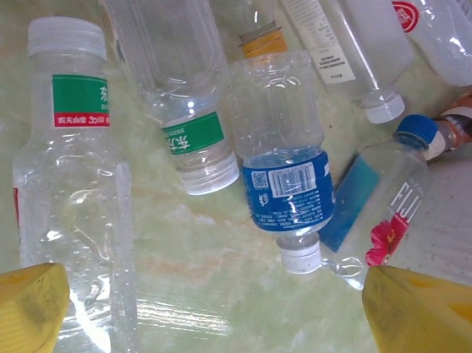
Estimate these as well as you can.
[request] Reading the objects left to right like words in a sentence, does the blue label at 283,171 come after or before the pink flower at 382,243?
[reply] before
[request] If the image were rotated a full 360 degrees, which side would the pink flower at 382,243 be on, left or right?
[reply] right
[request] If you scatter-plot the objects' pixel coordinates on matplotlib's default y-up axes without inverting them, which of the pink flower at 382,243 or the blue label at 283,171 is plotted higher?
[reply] the pink flower
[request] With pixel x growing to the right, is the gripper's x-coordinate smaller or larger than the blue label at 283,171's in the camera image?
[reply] smaller
